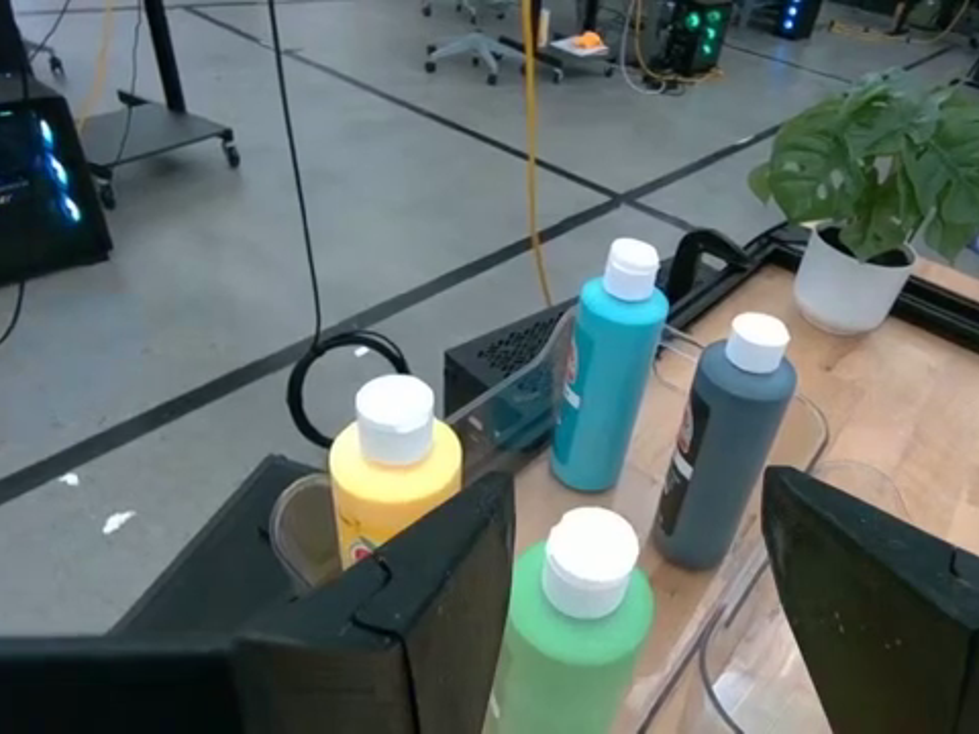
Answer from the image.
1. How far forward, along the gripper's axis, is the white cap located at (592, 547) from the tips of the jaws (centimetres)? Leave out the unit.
7.2
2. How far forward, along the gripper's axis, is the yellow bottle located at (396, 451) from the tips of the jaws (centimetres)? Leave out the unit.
11.6
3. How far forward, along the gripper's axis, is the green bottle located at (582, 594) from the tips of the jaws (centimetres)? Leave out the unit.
6.7
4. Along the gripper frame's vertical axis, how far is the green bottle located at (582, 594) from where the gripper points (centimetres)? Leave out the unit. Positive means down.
7.4
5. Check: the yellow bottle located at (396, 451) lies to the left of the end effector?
yes
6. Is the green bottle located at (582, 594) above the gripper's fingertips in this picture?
no
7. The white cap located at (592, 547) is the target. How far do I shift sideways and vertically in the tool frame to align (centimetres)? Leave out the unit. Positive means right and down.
(-0.4, 6.2)
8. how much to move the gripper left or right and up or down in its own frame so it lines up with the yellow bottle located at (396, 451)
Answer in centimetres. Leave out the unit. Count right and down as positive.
(-7.4, 5.2)
